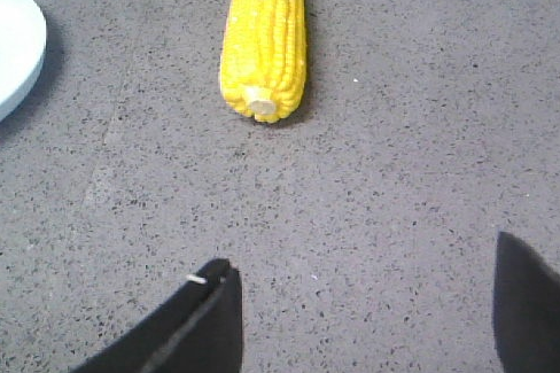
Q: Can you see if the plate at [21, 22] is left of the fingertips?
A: Yes.
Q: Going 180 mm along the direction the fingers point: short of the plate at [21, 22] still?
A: Yes.
